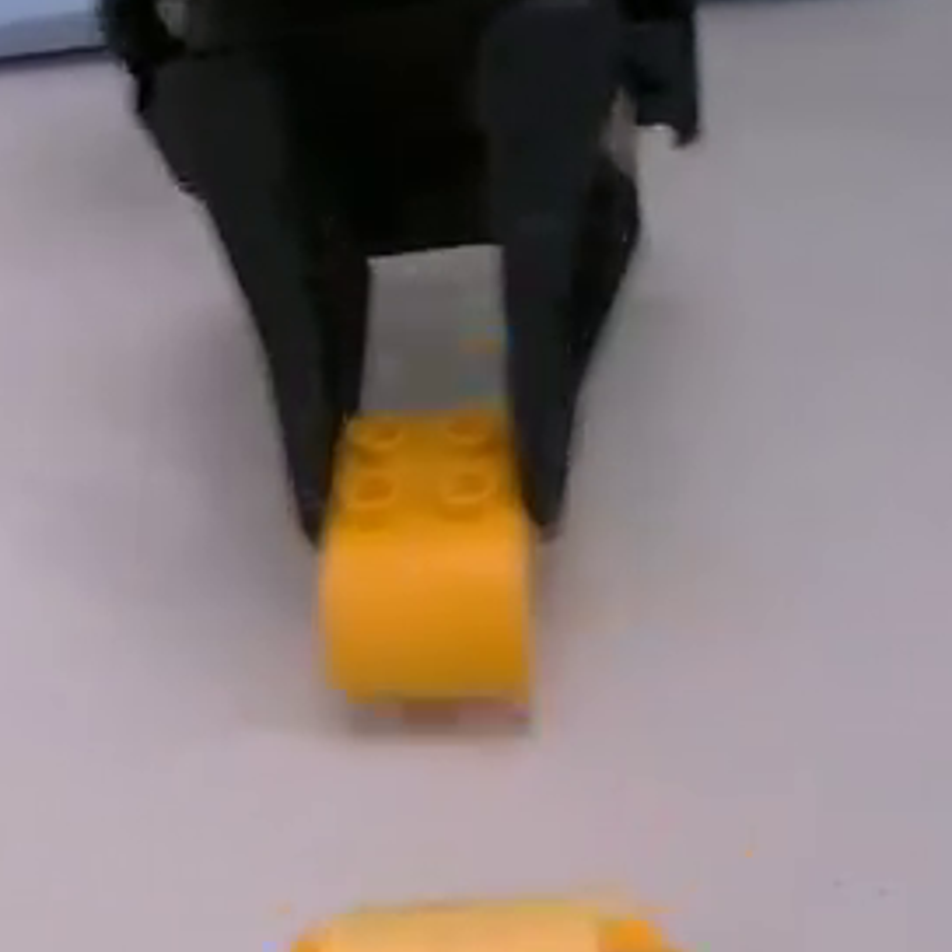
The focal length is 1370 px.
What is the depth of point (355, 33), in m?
0.218
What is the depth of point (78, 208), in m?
0.363
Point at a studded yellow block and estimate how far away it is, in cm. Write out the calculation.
Location: (428, 537)
Endpoints: (323, 556), (530, 556)
Span in pixels = 530 - 323 = 207 px
Physical span ≈ 3.3 cm
Distance from the camera = focal length × physical span / span in pixels = 1370 × 3.3 / 207 = 21.8 cm
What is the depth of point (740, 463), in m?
0.266
